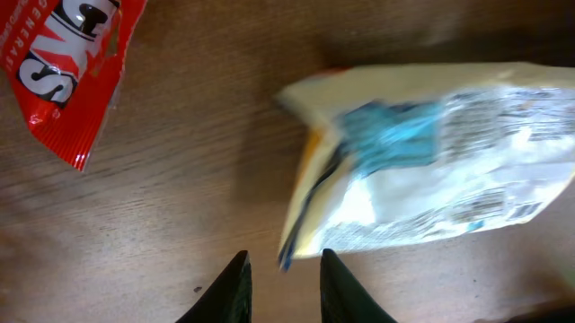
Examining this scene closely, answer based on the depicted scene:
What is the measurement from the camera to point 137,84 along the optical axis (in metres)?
0.157

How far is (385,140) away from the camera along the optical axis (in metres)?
0.152

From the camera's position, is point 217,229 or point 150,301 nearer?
point 217,229

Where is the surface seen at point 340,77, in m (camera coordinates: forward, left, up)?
(0.162, -0.029, 0.047)

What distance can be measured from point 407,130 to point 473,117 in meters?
0.038

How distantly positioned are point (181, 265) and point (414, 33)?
0.235 meters

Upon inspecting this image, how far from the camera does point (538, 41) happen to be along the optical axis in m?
0.170

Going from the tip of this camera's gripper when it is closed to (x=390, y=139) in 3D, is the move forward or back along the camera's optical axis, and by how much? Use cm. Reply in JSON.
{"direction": "forward", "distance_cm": 5.7}

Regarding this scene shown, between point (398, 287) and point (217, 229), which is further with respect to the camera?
point (398, 287)

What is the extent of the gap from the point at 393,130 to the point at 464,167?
58 millimetres

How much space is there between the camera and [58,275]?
22.9 centimetres

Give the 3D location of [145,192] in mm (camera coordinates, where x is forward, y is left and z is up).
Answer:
(196, 95, -20)

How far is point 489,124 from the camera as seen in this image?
15.9 cm

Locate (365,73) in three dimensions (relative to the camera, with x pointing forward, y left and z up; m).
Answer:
(0.160, -0.043, 0.049)

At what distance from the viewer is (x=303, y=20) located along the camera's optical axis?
0.149 meters

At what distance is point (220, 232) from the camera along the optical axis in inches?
8.78

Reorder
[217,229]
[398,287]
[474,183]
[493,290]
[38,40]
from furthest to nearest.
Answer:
[493,290] > [398,287] > [217,229] > [474,183] > [38,40]

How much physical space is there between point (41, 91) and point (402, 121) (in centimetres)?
16.1

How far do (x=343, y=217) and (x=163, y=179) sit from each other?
11.8 cm

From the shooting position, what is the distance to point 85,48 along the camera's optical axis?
0.110m

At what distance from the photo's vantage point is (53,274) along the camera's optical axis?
0.744 feet

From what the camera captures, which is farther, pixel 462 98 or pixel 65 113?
pixel 462 98

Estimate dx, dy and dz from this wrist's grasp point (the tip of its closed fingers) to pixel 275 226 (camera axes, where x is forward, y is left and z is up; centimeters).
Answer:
(13.1, 0.9, -1.6)

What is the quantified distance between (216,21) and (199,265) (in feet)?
0.611

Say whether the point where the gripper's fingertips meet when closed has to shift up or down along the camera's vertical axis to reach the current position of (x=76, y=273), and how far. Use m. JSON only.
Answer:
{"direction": "down", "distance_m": 0.055}

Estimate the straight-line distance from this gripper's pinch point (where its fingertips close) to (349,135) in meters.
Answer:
0.079

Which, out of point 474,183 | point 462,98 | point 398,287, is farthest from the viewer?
point 398,287
